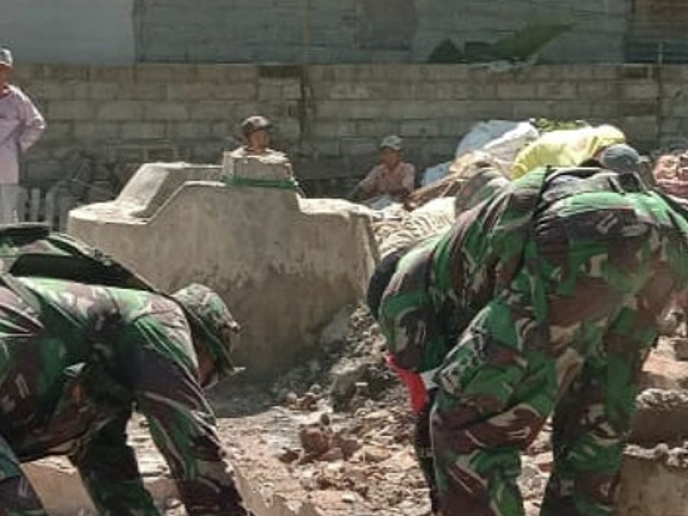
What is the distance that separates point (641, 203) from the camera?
374 centimetres

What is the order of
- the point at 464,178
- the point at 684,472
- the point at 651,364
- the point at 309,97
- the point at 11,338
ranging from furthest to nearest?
the point at 309,97 > the point at 464,178 > the point at 651,364 > the point at 684,472 > the point at 11,338

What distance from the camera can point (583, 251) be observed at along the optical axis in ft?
11.8

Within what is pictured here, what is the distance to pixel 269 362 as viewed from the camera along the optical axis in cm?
724

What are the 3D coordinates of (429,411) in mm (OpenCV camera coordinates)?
(227, 407, 3934)

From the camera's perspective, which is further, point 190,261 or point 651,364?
point 190,261

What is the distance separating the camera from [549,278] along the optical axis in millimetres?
3621

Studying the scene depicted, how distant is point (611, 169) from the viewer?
398cm

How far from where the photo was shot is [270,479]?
4.84m

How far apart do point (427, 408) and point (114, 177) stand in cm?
861

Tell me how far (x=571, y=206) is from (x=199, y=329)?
967 millimetres

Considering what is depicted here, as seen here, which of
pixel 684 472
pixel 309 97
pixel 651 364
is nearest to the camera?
pixel 684 472

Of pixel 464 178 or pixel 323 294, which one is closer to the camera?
pixel 323 294

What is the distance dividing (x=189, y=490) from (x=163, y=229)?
13.6ft

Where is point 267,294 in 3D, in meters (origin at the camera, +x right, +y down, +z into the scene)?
(-0.37, 0.18, 7.21)

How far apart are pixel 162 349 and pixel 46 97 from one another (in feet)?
30.4

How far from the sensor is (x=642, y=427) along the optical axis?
510 cm

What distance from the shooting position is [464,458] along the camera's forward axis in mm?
3639

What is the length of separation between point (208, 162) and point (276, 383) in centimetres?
569

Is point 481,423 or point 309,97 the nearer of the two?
point 481,423

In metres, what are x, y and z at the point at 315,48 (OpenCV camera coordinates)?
(-0.28, -2.00, 13.99)

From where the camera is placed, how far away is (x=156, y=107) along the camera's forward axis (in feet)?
40.8

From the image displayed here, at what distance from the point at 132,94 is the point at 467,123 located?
2.97 metres
